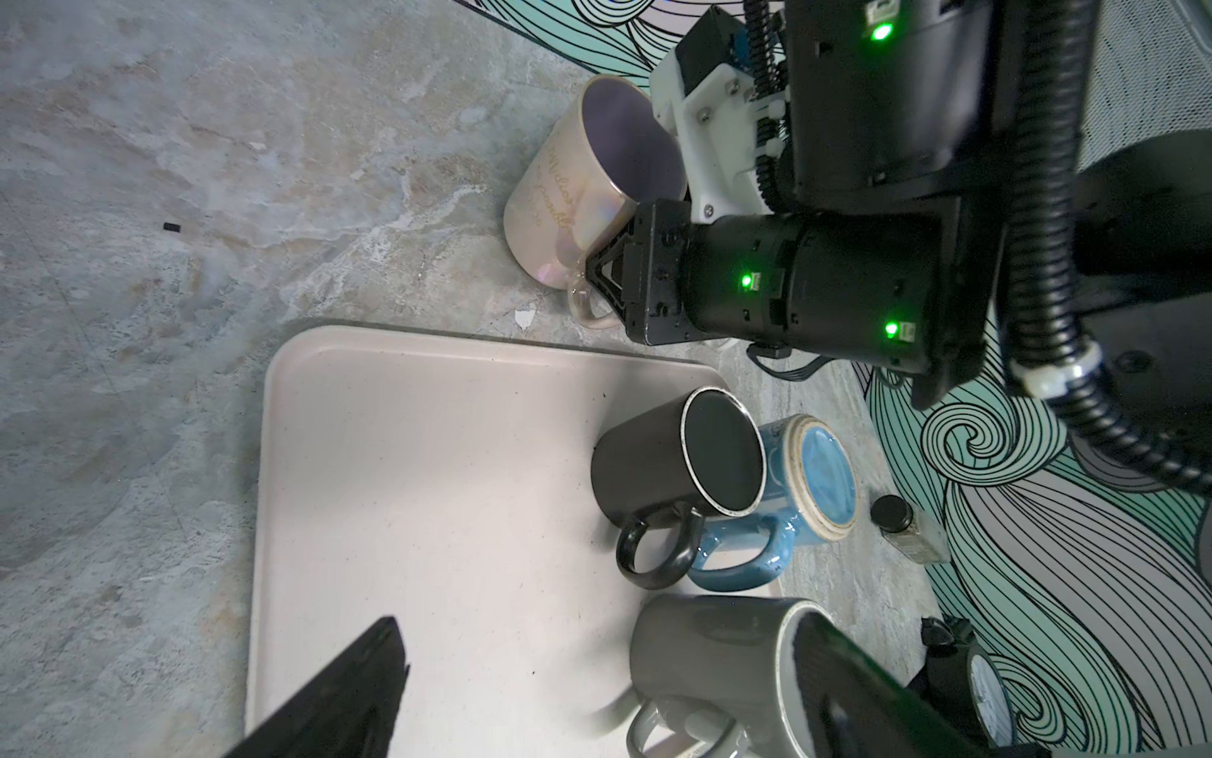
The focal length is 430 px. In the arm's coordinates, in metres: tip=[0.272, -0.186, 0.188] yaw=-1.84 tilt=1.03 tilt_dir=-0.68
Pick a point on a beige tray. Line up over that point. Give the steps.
Beige tray: at (427, 460)
Spot straight below the gripper: (414, 610)
Offset right in the image ≈ -0.007 m (measured in the arm's xy plane; from this camera angle, the point appears right of the landing spot)
Offset up in the image ≈ 0.077 m
Image right, in the arm's axes = (cos(yaw), sin(yaw)) = (cos(-1.84), sin(-1.84)) = (-0.266, -0.964)
Image up, in the arm's axes = (-sin(yaw), cos(yaw)) = (0.964, -0.266)
Move = offset right × image right + offset up × image up = -0.007 × (-0.266, -0.964) + 0.077 × (0.964, -0.266) = (0.076, -0.014) m
Target = tip + move = (0.272, -0.186) + (0.076, -0.014) = (0.348, -0.200) m
Length of the move = √(0.076² + (-0.014)²) = 0.077 m
Lined up before the move (within 0.02 m)? 0.077 ≥ 0.02, so no
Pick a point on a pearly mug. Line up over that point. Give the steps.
Pearly mug: at (576, 196)
Spot straight below the gripper: (414, 610)
Offset right in the image ≈ 0.038 m
Offset up in the image ≈ 0.221 m
Image right, in the arm's axes = (cos(yaw), sin(yaw)) = (cos(-1.84), sin(-1.84)) = (-0.266, -0.964)
Image up, in the arm's axes = (-sin(yaw), cos(yaw)) = (0.964, -0.266)
Move = offset right × image right + offset up × image up = 0.038 × (-0.266, -0.964) + 0.221 × (0.964, -0.266) = (0.203, -0.095) m
Target = tip + move = (0.272, -0.186) + (0.203, -0.095) = (0.475, -0.281) m
Length of the move = √(0.203² + (-0.095)²) = 0.224 m
Lined up before the move (within 0.02 m)? 0.224 ≥ 0.02, so no
